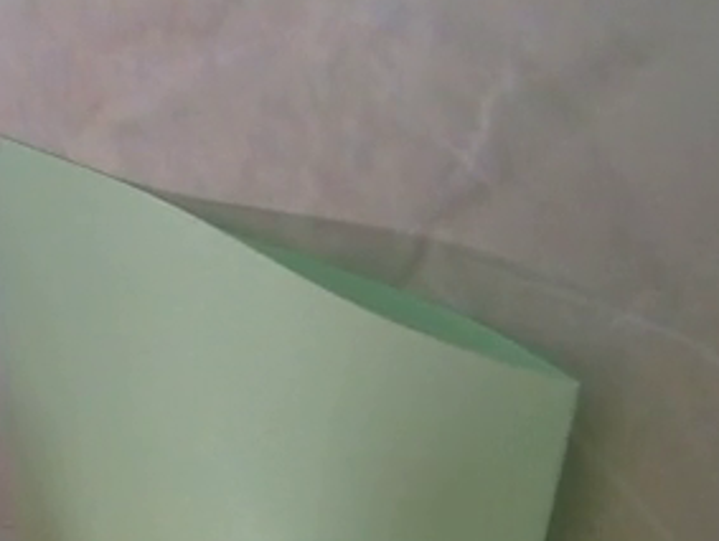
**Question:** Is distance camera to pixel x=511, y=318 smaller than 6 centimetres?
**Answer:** No

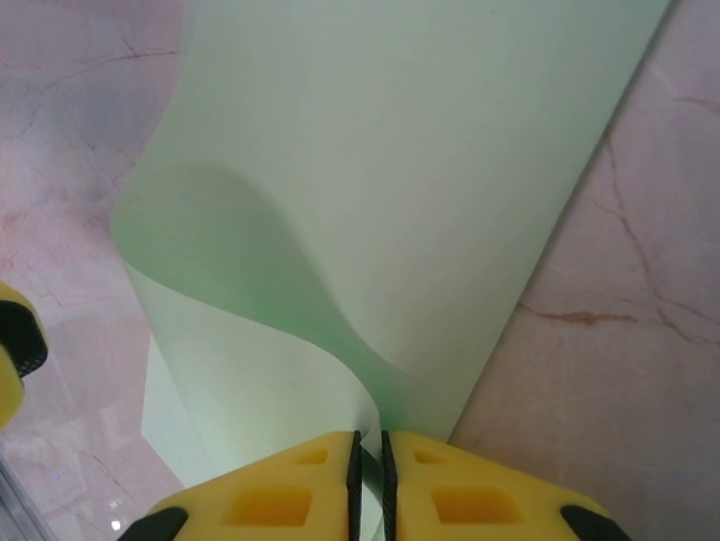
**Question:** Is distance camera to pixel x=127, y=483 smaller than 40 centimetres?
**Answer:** Yes

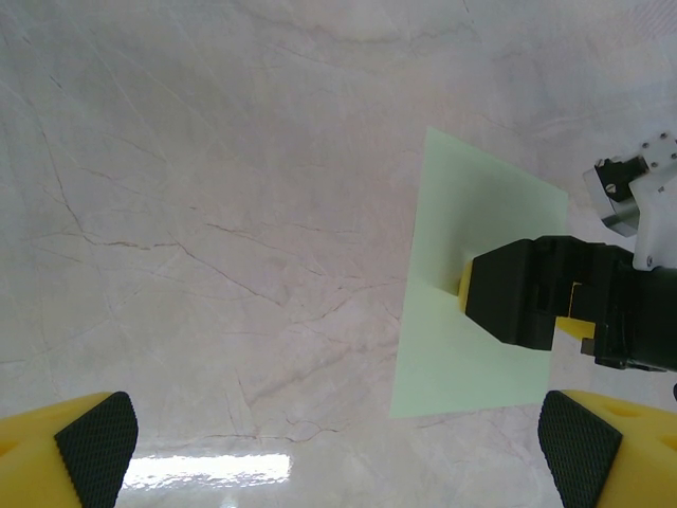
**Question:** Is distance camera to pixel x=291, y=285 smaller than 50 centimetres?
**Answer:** Yes

